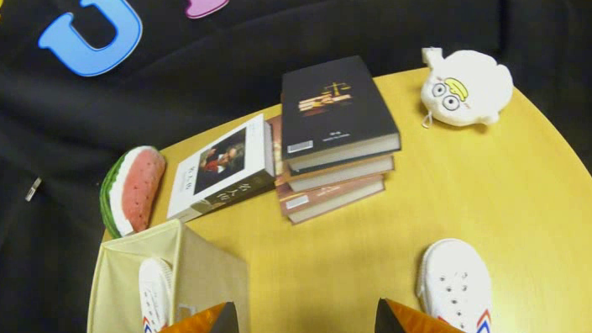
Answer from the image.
distance camera pixel <443, 218>
I need it in m. A rough figure will do. -> Approximately 0.37 m
distance camera pixel <314, 215>
I need it in m. A rough figure will do. -> Approximately 0.46 m
distance camera pixel <327, 59>
I need it in m. A rough figure will do. -> Approximately 0.76 m
distance camera pixel <178, 296>
I need it in m. A rough figure will do. -> Approximately 0.25 m
distance camera pixel <169, 96>
I need it in m. A rough figure will do. -> Approximately 0.79 m
distance camera pixel <453, 25>
I need it in m. A rough figure will do. -> Approximately 0.67 m
How far away does pixel <530, 175> sit from the point where this was shot? I need it in m. A rough figure will do. -> Approximately 0.34 m
What's the spatial distance between pixel <453, 25> and pixel <443, 218>? I need it in m. A rough figure will do. -> Approximately 0.74 m
